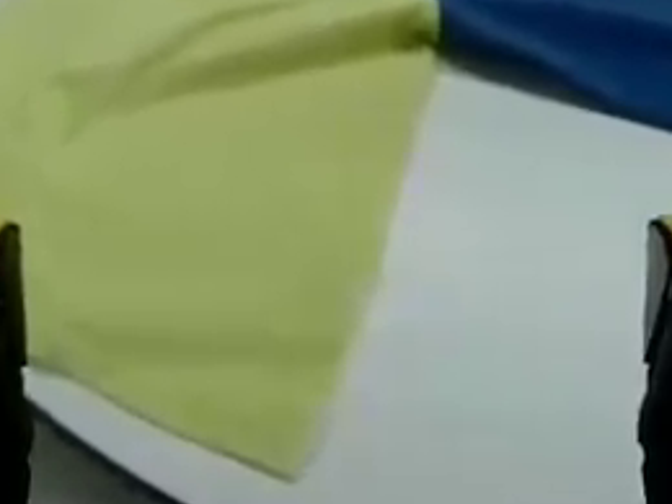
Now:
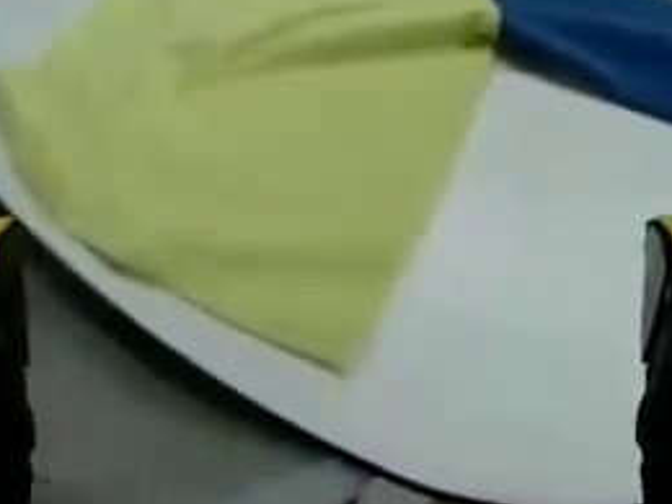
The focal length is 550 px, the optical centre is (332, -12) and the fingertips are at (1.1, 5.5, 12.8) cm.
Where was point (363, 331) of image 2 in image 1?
[310, 417]
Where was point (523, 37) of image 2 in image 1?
[467, 30]
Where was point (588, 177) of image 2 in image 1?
[557, 194]
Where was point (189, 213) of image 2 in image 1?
[92, 285]
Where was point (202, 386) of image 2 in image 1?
[129, 496]
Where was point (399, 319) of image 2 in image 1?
[351, 397]
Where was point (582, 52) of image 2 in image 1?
[538, 44]
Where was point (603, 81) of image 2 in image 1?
[565, 78]
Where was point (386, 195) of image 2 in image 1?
[317, 251]
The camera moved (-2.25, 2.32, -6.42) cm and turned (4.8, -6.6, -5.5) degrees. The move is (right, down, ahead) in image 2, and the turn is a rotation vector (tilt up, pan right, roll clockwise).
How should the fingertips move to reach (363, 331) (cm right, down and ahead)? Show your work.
In image 1: (310, 417)
Lens distortion: too large to triangulate
Estimated depth ≈ 21.3 cm
Right of the camera ≈ 1.4 cm
Down from the camera ≈ 15.5 cm
From the fingertips = (right, down, depth) - fingertips = (1.4, 15.5, 21.3) - (1.1, 5.5, 12.8) = (0.3, 10.0, 8.5) cm
Is that point where the fingertips would close? no
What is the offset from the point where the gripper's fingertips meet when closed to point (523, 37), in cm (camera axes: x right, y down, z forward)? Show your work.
In image 1: (467, 30)
Lens distortion: small
With the camera's turn undone = (467, 30) rotated by (-4.8, 6.6, 5.5) degrees = (531, 96)
Shift in y = 96 - 37 = 59 px
Pixels from centre = 96 - (-12) = 108 px
Depth = (focal length * move down - pixels from centre * move ahead) / shift = (550 * 2.32 - 108 * (-6.42)) / 59 = (1276 - (-693.36)) / 59 = 1969.36 / 59 = 33.4 cm
Right of the camera ≈ 12.2 cm
Down from the camera ≈ 3.1 cm
From the fingertips = (right, down, depth) - fingertips = (12.2, 3.1, 33.4) - (1.1, 5.5, 12.8) = (11.1, -2.4, 20.6) cm
Is that point where the fingertips would close? no
